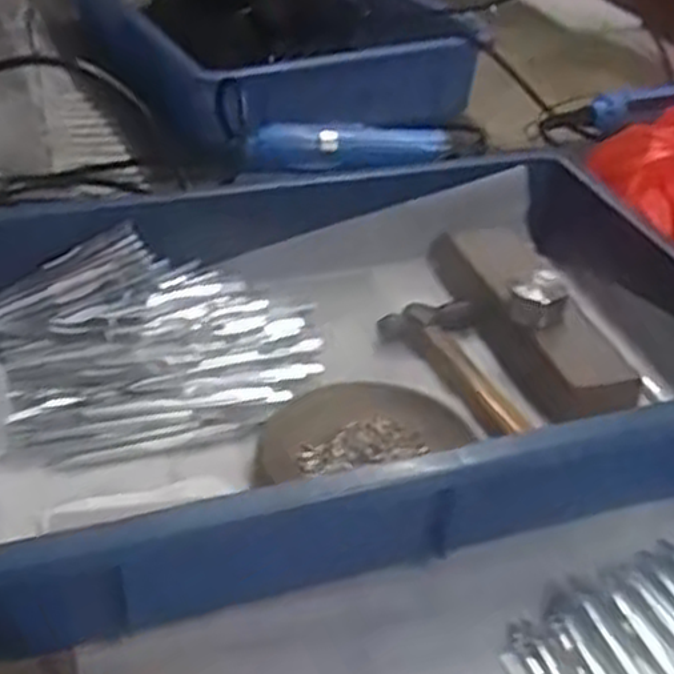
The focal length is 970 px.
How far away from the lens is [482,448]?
16.90 inches

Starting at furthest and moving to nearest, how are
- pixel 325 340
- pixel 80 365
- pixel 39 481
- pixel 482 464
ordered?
1. pixel 325 340
2. pixel 80 365
3. pixel 39 481
4. pixel 482 464

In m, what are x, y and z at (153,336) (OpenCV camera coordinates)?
(-0.106, 0.000, 0.563)

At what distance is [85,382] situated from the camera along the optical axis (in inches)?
21.35

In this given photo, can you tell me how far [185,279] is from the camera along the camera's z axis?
60.7 centimetres

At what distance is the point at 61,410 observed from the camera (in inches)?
20.93

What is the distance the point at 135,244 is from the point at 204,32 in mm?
370

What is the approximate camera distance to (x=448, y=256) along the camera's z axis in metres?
0.680

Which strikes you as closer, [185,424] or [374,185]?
[185,424]

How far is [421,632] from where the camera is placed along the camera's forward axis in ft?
1.436

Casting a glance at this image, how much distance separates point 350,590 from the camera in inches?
17.73

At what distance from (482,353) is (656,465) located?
0.153 m

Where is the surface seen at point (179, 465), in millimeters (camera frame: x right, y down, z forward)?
(-84, 68, 516)

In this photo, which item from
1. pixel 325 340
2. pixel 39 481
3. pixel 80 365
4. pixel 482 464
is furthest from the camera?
pixel 325 340

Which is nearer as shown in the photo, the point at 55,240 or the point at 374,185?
the point at 55,240

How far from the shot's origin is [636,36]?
43.66 inches

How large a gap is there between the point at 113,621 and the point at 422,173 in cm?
38.2

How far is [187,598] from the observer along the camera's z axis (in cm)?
41.2

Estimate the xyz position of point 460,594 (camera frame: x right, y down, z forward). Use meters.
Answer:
(0.058, 0.121, 0.454)

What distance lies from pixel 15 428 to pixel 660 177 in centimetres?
43.0

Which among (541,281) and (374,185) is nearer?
(541,281)

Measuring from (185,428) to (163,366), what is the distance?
4.2 cm

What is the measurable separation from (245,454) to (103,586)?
5.78 inches
